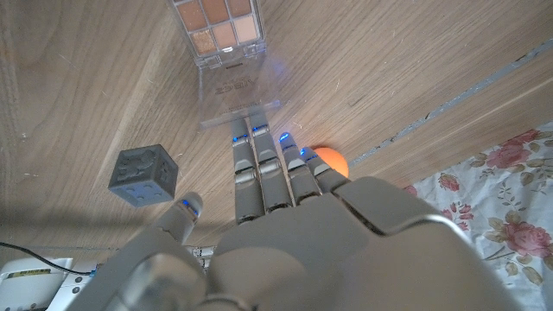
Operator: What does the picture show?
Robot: A grey robotic hand reaches over a wooden surface with a makeup palette, a dark grey cube, an orange round object and floral fabric nearby.
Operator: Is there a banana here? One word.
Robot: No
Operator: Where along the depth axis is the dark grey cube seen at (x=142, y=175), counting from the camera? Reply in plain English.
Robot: Approximately 23.9 centimetres.
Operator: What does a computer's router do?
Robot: A router passes data between networks, such as a home network and the internet.
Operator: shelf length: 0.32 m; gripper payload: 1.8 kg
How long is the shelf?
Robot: The shelf is 0.32 m long.
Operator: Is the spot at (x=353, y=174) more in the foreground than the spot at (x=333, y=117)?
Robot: No.
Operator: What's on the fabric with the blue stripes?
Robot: It's floral, not striped.
